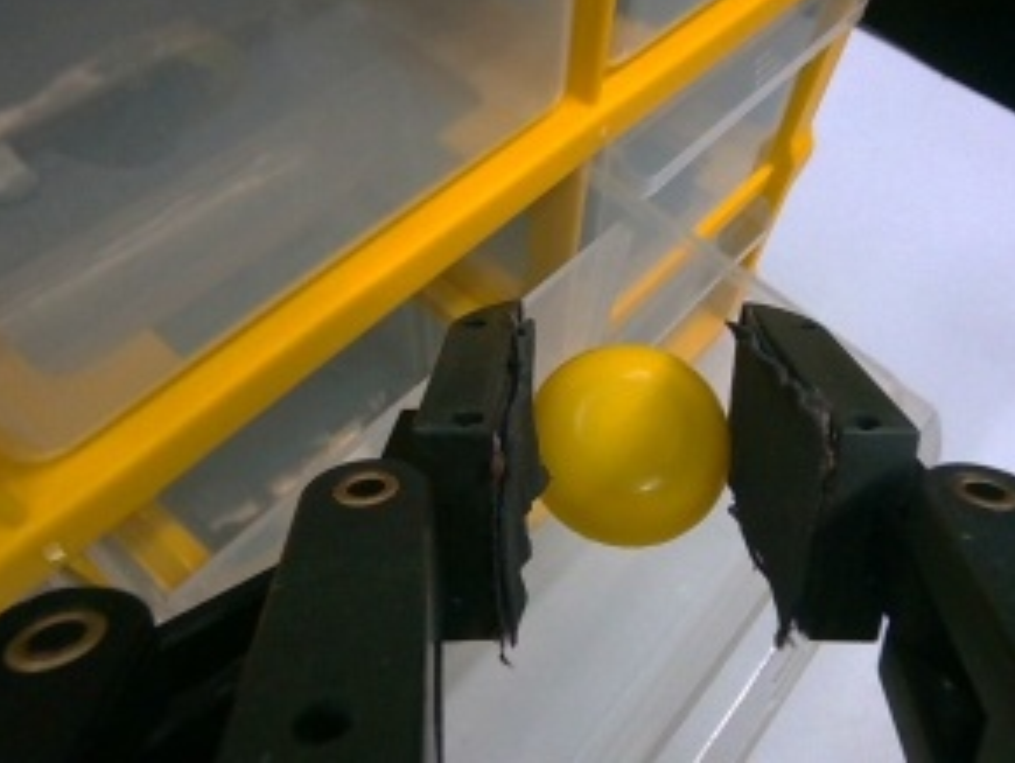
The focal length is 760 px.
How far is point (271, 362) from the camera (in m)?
0.12
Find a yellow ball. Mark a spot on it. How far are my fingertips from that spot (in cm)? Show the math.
Where the fingertips would meet: pixel (624, 394), depth: about 11.4 cm
Yellow ball: pixel (628, 418), depth: about 8.9 cm
Ahead = object depth - fingertip depth = 8.9 - 11.4 = -2.5 cm
Right of the fingertips: about -0.2 cm
Down from the fingertips: about 0.1 cm
Total distance = sqrt(ahead^2 + right^2 + down^2) = sqrt((-2.5)^2 + (-0.2)^2 + 0.1^2) = 2.5 cm
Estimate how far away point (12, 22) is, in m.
0.07
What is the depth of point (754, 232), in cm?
29.6
